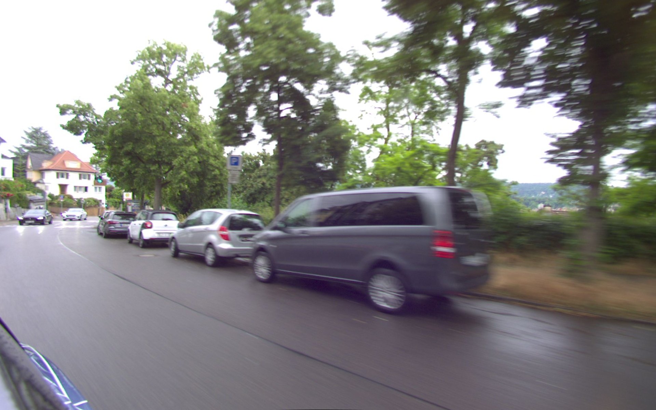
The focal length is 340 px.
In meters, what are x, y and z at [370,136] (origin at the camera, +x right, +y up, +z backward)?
(3.06, 4.20, -21.90)

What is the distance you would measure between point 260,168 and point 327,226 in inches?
884

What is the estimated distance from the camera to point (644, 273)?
7730mm

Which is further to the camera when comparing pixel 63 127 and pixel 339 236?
pixel 63 127

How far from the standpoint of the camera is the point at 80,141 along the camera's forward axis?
21.4 m

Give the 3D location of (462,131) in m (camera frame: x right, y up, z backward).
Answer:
(5.19, 2.63, -12.68)

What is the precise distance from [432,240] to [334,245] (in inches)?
68.9

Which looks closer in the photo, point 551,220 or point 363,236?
point 363,236

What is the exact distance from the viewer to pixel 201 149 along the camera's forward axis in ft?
72.6

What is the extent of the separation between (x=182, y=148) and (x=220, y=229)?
14.2m

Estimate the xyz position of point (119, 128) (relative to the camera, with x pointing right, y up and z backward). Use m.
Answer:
(-12.20, 4.39, -20.42)

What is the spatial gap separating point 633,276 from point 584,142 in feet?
9.84

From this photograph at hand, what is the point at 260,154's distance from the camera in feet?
88.4

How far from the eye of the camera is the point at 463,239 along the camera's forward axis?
463cm

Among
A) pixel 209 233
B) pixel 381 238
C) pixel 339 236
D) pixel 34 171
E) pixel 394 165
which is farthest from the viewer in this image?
pixel 34 171

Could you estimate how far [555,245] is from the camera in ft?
31.0

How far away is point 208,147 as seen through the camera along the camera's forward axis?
22.3 m

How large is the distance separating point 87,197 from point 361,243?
9036 centimetres

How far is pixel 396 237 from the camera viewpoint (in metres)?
4.97

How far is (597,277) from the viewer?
5.74m

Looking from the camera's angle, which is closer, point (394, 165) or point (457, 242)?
point (457, 242)

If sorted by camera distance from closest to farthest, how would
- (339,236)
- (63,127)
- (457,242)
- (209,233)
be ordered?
(457,242)
(339,236)
(209,233)
(63,127)

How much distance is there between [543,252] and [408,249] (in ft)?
23.1
